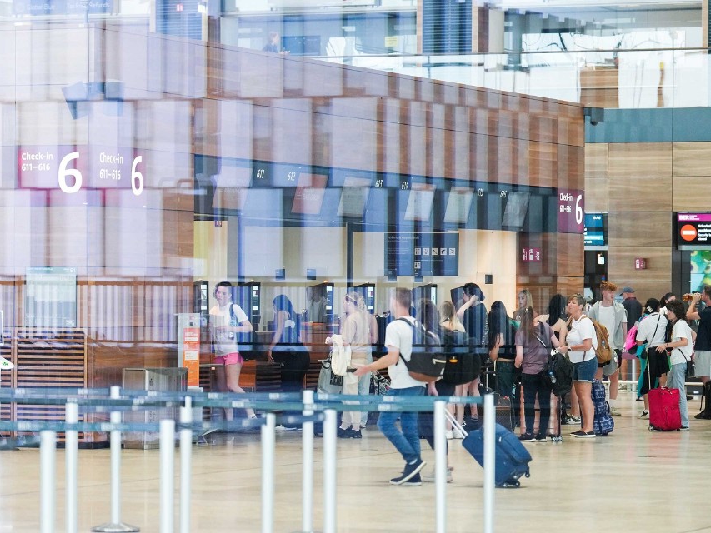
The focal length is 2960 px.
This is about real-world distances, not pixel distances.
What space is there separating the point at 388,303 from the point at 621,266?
16317 mm

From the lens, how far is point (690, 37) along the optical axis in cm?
4991

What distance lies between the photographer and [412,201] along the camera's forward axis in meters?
37.0

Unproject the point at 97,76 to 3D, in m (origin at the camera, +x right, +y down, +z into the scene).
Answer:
(-2.42, -1.79, 27.74)

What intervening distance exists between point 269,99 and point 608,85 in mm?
15003

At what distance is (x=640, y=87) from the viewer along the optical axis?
4802 centimetres

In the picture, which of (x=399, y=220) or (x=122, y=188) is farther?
(x=399, y=220)

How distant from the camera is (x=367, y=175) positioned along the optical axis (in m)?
35.6

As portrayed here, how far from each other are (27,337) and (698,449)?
20.3ft

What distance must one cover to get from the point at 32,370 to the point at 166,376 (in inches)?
50.9

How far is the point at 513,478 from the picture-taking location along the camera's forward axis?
20871 millimetres

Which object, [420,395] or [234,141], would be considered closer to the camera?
[420,395]

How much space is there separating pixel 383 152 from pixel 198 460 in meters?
11.5

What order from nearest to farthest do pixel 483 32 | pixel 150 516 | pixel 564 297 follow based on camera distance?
pixel 150 516 < pixel 564 297 < pixel 483 32

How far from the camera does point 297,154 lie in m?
33.6

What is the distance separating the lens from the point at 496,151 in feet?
127

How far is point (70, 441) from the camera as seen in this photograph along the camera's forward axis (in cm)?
1350

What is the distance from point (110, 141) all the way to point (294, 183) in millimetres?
6026

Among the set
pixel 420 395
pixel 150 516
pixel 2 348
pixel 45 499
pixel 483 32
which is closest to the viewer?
pixel 45 499

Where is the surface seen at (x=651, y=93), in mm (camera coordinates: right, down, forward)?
(4860, -2841, 48664)

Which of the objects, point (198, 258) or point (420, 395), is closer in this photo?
point (420, 395)

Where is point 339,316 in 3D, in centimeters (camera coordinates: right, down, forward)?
(-19, 60, 3497)

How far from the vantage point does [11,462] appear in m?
24.5
